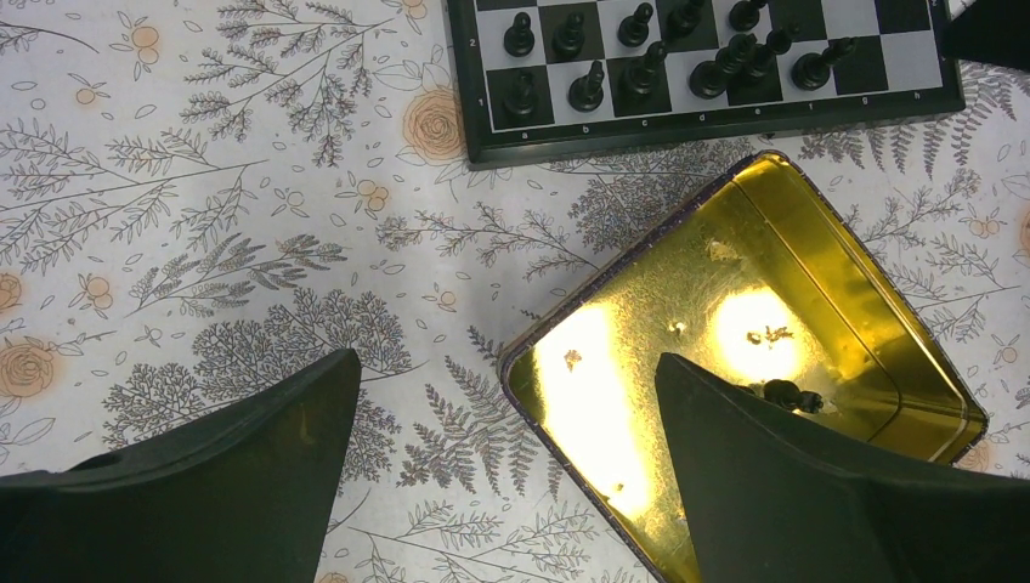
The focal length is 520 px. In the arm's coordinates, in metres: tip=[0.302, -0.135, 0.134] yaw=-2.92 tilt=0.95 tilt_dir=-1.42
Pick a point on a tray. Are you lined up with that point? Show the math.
Tray: pixel (748, 288)
Going straight down, the gripper lands at: (489, 350)
Error right in the image ≈ 0.143 m
Error up in the image ≈ 0.033 m
Image right, in the arm's axes = (cos(yaw), sin(yaw)) = (cos(-2.92), sin(-2.92)) = (-0.976, -0.220)
Image up, in the arm's axes = (-sin(yaw), cos(yaw)) = (0.220, -0.976)
Move = error right × image right + error up × image up = 0.143 × (-0.976, -0.220) + 0.033 × (0.220, -0.976) = (-0.132, -0.064) m
New position = tip + move = (0.302, -0.135) + (-0.132, -0.064) = (0.170, -0.199) m
Distance to move = √((-0.132)² + (-0.064)²) = 0.147 m
Lined up (within 0.02 m)? 0.147 ≥ 0.02, so no
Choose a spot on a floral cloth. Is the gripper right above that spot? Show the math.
Floral cloth: pixel (252, 219)
Going straight down, the gripper lands at: (489, 350)
Error right in the image ≈ -0.123 m
Error up in the image ≈ 0.068 m
Image right, in the arm's axes = (cos(yaw), sin(yaw)) = (cos(-2.92), sin(-2.92)) = (-0.976, -0.220)
Image up, in the arm's axes = (-sin(yaw), cos(yaw)) = (0.220, -0.976)
Move = error right × image right + error up × image up = -0.123 × (-0.976, -0.220) + 0.068 × (0.220, -0.976) = (0.135, -0.039) m
New position = tip + move = (0.302, -0.135) + (0.135, -0.039) = (0.437, -0.174) m
Distance to move = √(0.135² + (-0.039)²) = 0.141 m
Lined up (within 0.02 m)? 0.141 ≥ 0.02, so no
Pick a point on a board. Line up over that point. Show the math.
Board: pixel (895, 79)
Going straight down, the gripper lands at: (489, 350)
Error right in the image ≈ 0.225 m
Error up in the image ≈ 0.149 m
Image right, in the arm's axes = (cos(yaw), sin(yaw)) = (cos(-2.92), sin(-2.92)) = (-0.976, -0.220)
Image up, in the arm's axes = (-sin(yaw), cos(yaw)) = (0.220, -0.976)
Move = error right × image right + error up × image up = 0.225 × (-0.976, -0.220) + 0.149 × (0.220, -0.976) = (-0.187, -0.195) m
New position = tip + move = (0.302, -0.135) + (-0.187, -0.195) = (0.115, -0.330) m
Distance to move = √((-0.187)² + (-0.195)²) = 0.270 m
Lined up already (within 0.02 m)? 0.270 ≥ 0.02, so no
